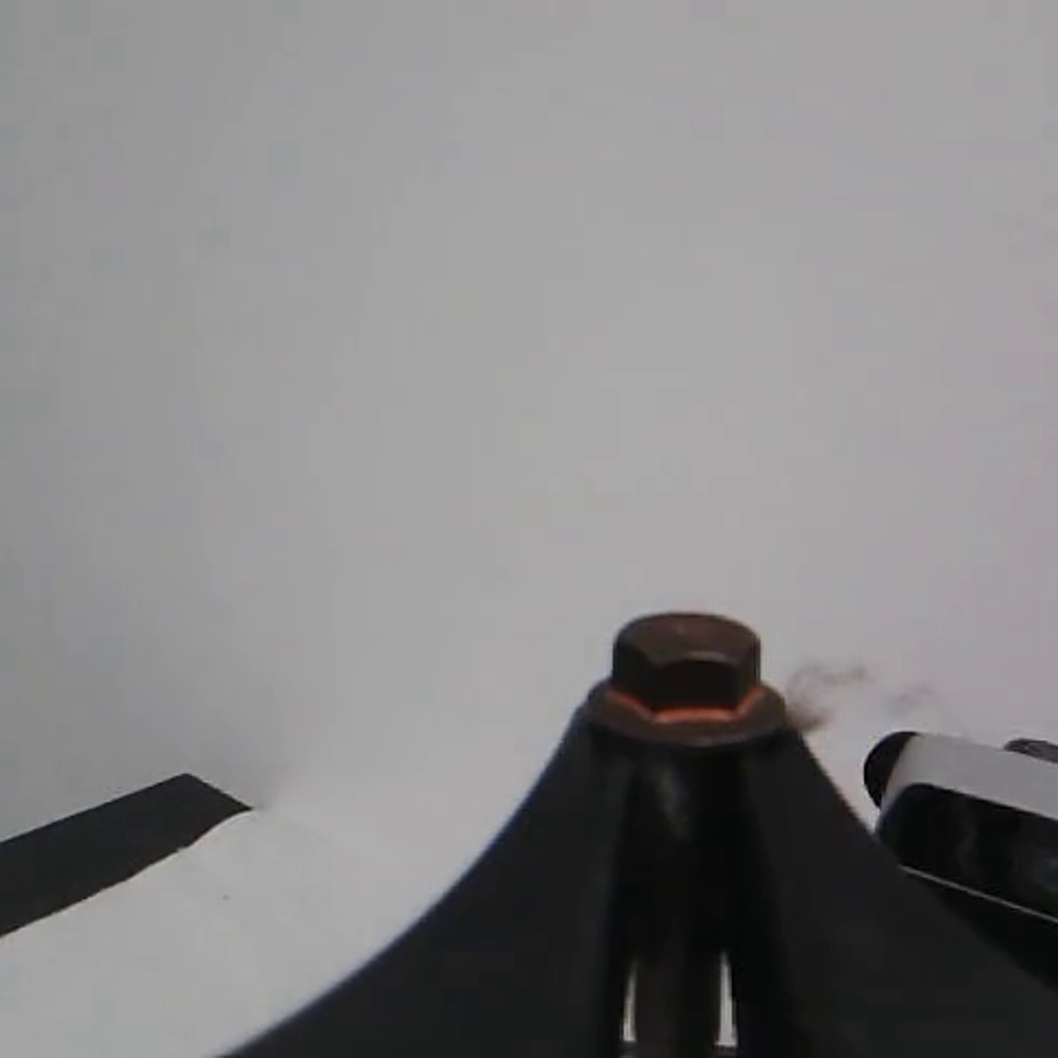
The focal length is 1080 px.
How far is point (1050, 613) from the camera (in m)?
0.623
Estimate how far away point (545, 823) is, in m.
0.090
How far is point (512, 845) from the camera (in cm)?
8.6
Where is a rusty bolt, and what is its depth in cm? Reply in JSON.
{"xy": [677, 660], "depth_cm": 11.0}
